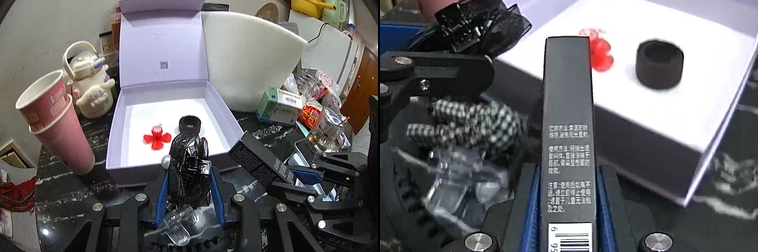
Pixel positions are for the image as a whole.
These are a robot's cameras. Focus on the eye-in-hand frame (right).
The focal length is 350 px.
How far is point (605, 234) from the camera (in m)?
0.089
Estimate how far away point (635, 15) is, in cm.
38.5
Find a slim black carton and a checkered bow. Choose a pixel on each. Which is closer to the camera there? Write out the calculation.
Slim black carton: at (569, 92), depth ≈ 12.5 cm
Checkered bow: at (467, 122), depth ≈ 26.0 cm
Comparison: 12.5 < 26.0
Closer: slim black carton
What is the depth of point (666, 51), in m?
0.301
